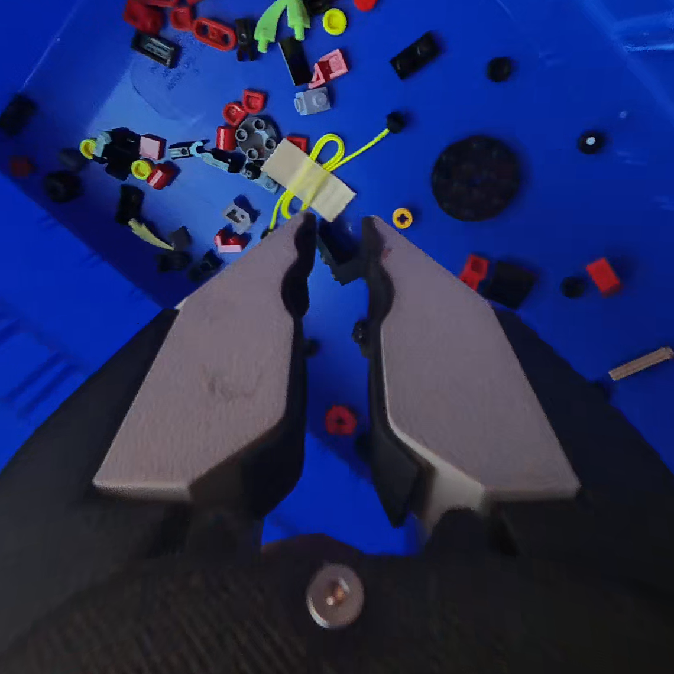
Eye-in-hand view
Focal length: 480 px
[request] Give an estimate of the distance between the black round plate at (476, 178) and the surface at (126, 324).
A: 3 centimeters
B: 15 centimeters
C: 7 centimeters
D: 32 centimeters
[reply] B: 15 centimeters
[request] Depth reading at the black round plate at (476, 178)?
A: 8 centimeters
B: 17 centimeters
[reply] B: 17 centimeters
[request] Of the two, the surface at (126, 324) and the surface at (312, 405), which one is farther back?
A: the surface at (312, 405)
B: the surface at (126, 324)
[reply] A: the surface at (312, 405)
[request] Is the surface at (564, 624) nearer to the point the photo was taken from than the surface at (430, 524)?
A: No
B: Yes
[reply] B: Yes
[request] What depth would a depth sensor at the camera report for the surface at (657, 314)?
A: 33 centimeters
B: 19 centimeters
[reply] B: 19 centimeters
